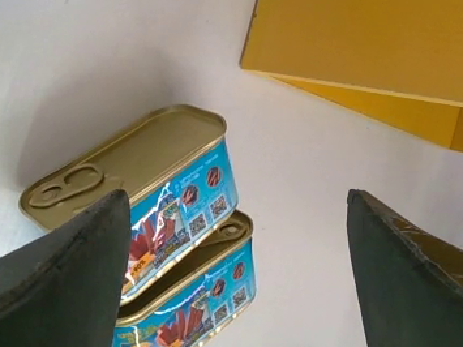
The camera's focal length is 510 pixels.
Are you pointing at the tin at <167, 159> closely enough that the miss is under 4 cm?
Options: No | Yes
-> No
